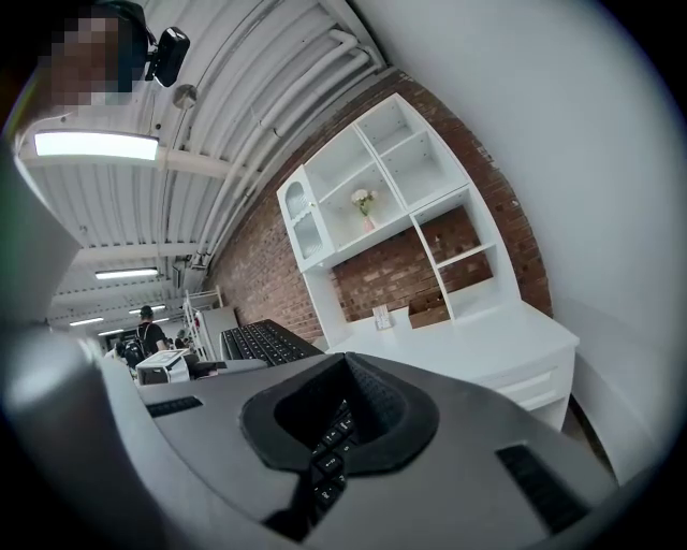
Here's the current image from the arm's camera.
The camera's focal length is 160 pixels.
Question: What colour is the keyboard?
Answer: Black

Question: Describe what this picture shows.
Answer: A fisheye view over a grey gripper shows a black keyboard, a white desk with shelves and a vase of flowers, and a large room with people in the background.

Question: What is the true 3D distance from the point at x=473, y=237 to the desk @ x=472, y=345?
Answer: 61.9 cm

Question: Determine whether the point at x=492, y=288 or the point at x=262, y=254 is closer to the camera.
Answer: the point at x=492, y=288

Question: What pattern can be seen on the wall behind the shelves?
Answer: The wall has a pattern of rows of bricks.

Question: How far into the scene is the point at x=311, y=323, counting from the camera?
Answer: 141.4 cm

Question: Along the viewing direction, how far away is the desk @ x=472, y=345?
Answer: 41.3 cm

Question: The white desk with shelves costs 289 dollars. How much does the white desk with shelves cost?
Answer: The white desk with shelves costs 289 dollars.

